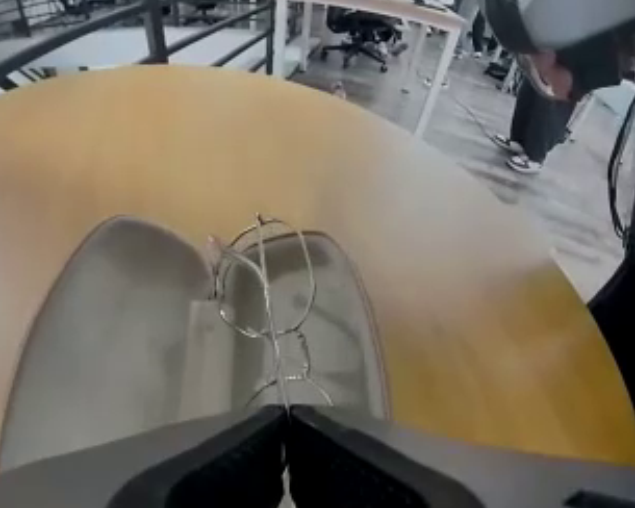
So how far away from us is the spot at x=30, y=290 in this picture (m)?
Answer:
0.153 m.
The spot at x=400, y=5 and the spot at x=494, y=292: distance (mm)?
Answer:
1531 mm.
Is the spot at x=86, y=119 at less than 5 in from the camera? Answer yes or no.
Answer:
No.
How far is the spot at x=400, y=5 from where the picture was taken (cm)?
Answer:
119.5 cm.
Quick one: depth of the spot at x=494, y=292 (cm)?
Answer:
22.0 cm.
